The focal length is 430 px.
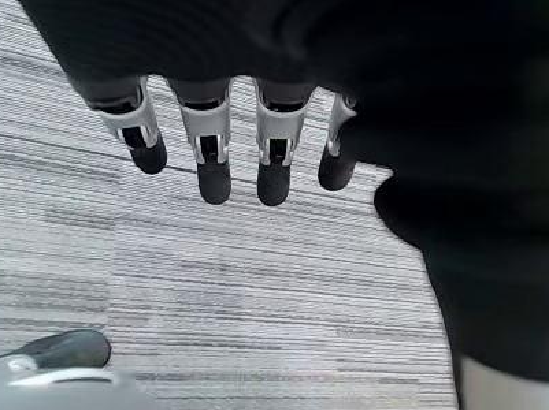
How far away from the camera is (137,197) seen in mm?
506

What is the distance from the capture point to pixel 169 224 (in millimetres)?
513

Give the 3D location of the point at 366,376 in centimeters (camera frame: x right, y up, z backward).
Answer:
(12.6, -23.6, -57.6)

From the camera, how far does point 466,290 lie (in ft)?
0.223

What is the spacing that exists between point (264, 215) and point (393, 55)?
510 millimetres

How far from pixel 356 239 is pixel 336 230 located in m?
0.035

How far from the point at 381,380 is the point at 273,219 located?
0.889ft

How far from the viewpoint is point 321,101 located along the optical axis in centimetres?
62.5

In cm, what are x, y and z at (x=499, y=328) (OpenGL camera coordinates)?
(3.5, -1.9, -6.7)

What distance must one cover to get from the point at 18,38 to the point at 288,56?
603 millimetres

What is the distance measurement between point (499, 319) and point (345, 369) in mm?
544

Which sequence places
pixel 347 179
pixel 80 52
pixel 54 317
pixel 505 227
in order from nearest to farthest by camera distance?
pixel 505 227 < pixel 80 52 < pixel 347 179 < pixel 54 317

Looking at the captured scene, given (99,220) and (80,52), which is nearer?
(80,52)

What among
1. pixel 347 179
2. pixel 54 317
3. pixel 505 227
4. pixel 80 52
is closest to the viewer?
pixel 505 227

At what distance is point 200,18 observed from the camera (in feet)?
0.233

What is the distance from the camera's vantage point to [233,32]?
2.88 inches

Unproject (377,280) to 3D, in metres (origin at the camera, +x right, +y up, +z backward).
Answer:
(0.146, -0.109, -0.610)

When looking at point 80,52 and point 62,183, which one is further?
point 62,183

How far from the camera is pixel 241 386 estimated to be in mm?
512

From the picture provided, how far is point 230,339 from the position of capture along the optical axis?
0.518 meters

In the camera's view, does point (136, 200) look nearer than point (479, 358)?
No

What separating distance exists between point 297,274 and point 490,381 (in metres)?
0.497

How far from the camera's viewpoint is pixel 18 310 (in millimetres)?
488
